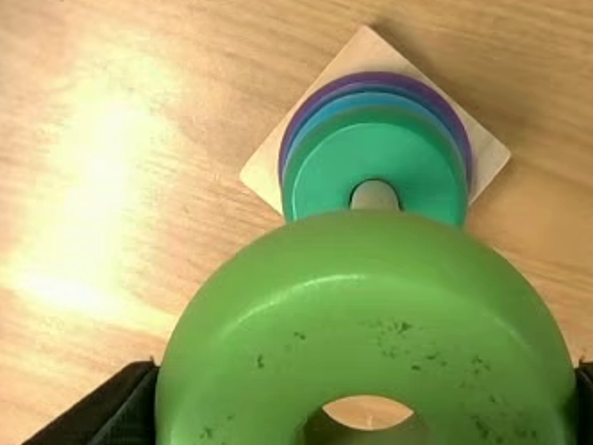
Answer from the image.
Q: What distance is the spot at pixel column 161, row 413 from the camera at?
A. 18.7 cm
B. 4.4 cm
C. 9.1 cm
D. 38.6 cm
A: C. 9.1 cm
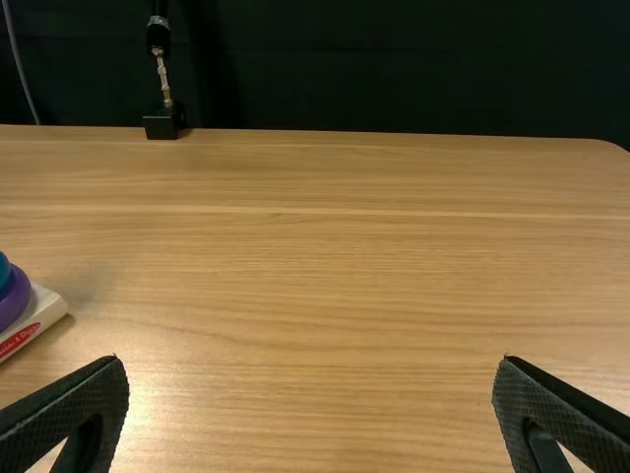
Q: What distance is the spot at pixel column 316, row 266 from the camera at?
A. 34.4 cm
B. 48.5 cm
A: A. 34.4 cm
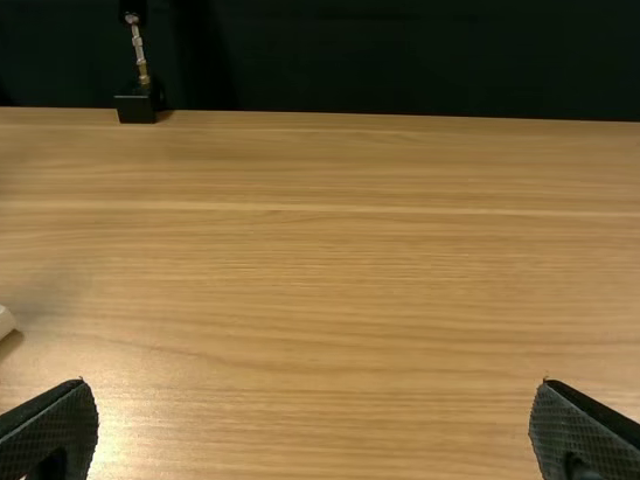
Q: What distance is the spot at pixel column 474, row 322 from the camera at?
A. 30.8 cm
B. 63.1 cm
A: A. 30.8 cm
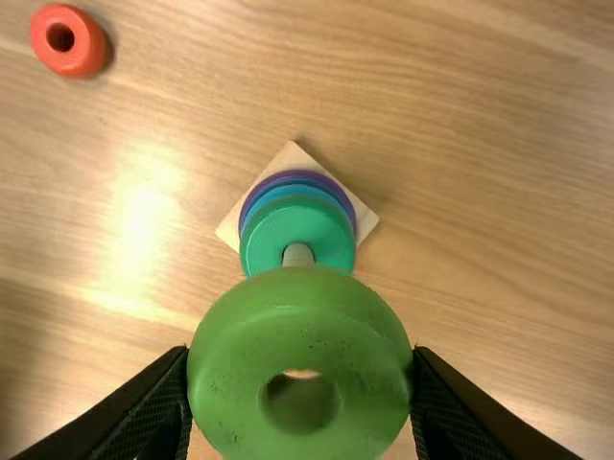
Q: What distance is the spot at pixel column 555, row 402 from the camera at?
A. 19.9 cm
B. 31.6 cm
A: B. 31.6 cm
